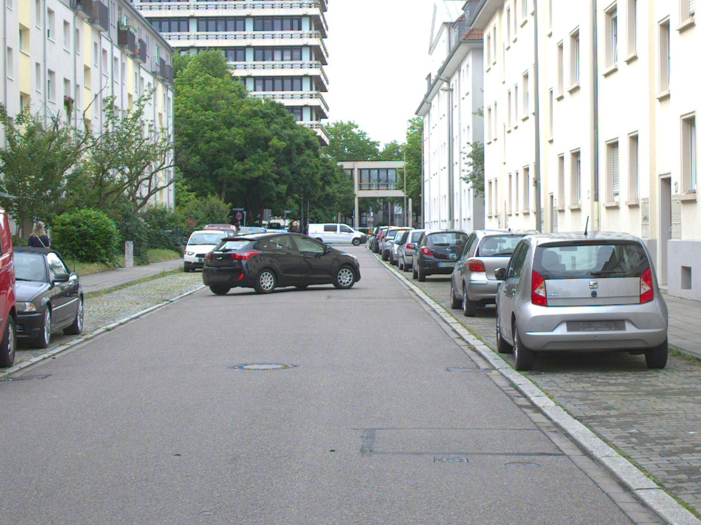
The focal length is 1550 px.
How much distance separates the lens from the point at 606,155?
122 ft

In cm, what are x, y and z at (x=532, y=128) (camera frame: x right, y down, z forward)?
(616, -449, 5235)

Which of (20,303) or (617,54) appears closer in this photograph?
(20,303)

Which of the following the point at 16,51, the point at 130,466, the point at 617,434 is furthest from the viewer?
the point at 16,51

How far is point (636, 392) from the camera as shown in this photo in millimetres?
14406

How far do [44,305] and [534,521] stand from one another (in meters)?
14.0

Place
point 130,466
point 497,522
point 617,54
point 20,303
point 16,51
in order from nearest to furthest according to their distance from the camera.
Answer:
point 497,522 → point 130,466 → point 20,303 → point 617,54 → point 16,51

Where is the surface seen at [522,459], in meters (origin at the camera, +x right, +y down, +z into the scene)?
(1.15, 1.31, 10.38)

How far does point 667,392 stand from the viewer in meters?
14.3

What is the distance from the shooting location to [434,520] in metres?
8.12

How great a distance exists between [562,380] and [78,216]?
128 feet

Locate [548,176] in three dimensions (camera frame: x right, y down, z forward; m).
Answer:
(6.21, -2.66, 48.36)

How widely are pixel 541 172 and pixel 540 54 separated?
13.0 ft

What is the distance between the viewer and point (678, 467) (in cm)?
987

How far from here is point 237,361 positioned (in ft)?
58.9

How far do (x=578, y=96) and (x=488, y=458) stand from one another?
32010 mm

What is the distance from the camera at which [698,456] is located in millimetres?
10220

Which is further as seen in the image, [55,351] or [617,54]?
[617,54]

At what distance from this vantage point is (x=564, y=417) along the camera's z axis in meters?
12.8

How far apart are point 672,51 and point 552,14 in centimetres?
1664

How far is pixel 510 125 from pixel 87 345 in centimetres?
4345

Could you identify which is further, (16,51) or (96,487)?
(16,51)

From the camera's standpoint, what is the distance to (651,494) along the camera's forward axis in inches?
350
